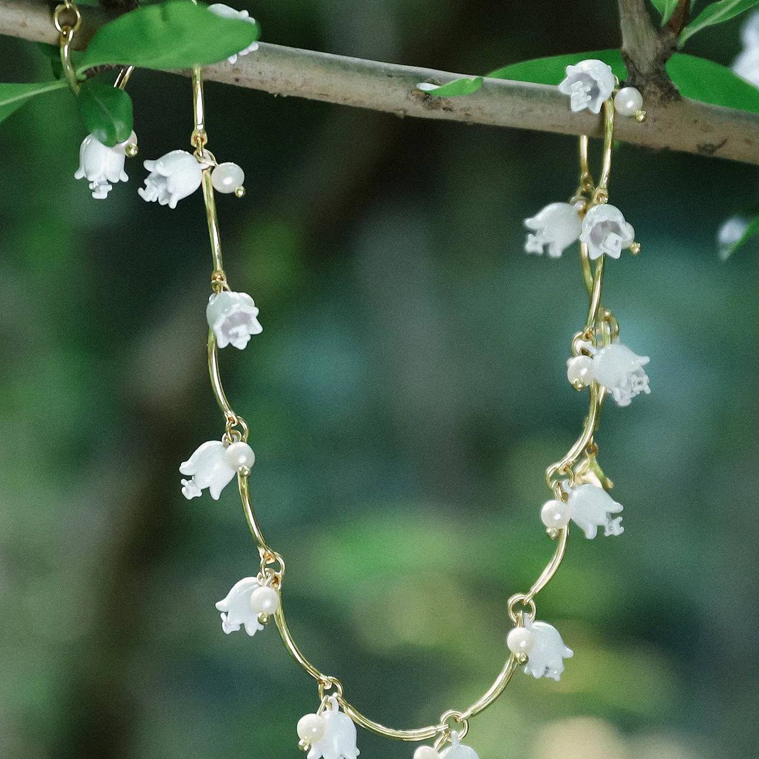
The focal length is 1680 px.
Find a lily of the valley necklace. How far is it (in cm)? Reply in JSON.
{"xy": [562, 477], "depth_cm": 32.7}
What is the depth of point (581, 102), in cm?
27.3
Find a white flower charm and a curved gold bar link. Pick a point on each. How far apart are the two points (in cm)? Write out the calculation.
White flower charm: at (335, 740), depth ≈ 30.2 cm
Curved gold bar link: at (581, 439), depth ≈ 31.9 cm
Gap across the image ≈ 7.1 cm
Depth gap = 31.9 − 30.2 = 1.7 cm
Distance = √(gap across the image² + depth gap²) = √(7.1² + 1.7²) = 7.3 cm
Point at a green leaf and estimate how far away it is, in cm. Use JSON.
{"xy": [679, 70], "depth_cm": 30.8}
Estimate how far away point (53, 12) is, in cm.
26.4
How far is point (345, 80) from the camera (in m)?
0.268
